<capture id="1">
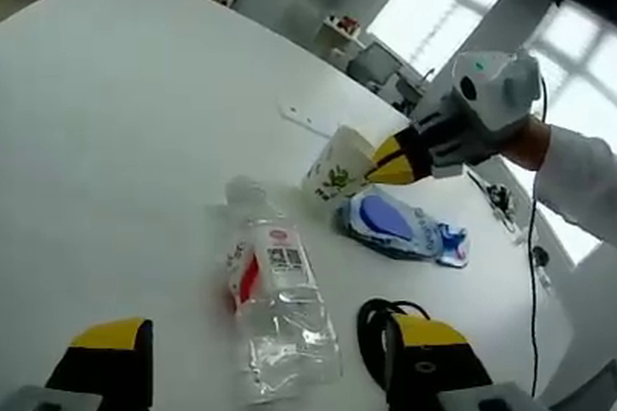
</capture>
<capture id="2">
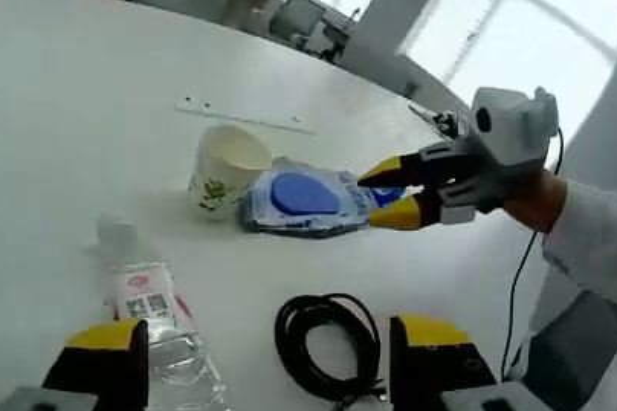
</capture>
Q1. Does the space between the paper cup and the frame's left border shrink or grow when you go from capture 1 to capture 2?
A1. Shrink.

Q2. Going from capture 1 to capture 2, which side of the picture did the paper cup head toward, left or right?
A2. Left.

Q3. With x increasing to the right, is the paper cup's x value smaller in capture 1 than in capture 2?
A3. No.

